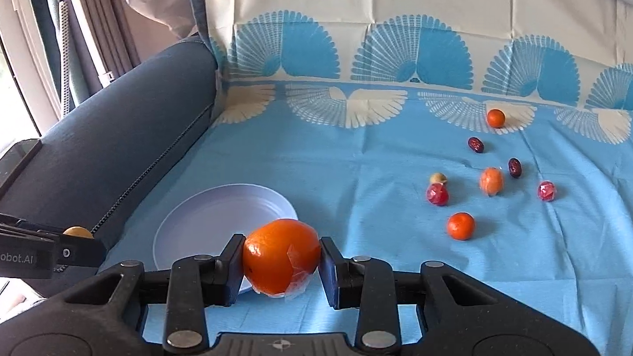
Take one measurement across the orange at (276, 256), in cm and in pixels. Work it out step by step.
Real size ≈ 3.3 cm
Edges: (246, 276), (315, 232)
Size in the image = √((315 − 246)² + (276 − 232)²) = 82 px
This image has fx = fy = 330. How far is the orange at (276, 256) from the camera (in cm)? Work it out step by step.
Depth = focal length × real size ÷ size in the image = 330 × 3.3 ÷ 82 = 13.3 cm
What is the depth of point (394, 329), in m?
0.061
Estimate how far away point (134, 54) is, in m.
1.087
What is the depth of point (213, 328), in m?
0.335
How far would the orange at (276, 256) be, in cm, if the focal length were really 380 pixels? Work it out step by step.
Depth = focal length × real size ÷ size in the image = 380 × 3.3 ÷ 82 = 15.3 cm
